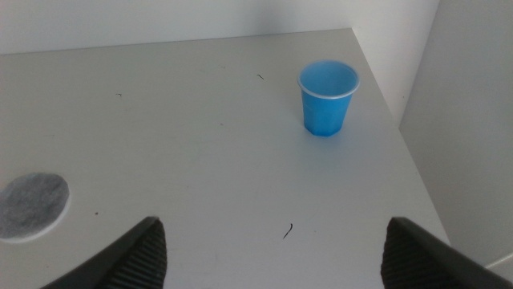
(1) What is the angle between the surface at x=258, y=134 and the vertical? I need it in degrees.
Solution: 90
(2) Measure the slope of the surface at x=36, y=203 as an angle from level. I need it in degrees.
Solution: 1
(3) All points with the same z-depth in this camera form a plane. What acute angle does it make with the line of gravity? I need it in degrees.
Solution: 48
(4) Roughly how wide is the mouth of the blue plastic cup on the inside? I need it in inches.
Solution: 2.4
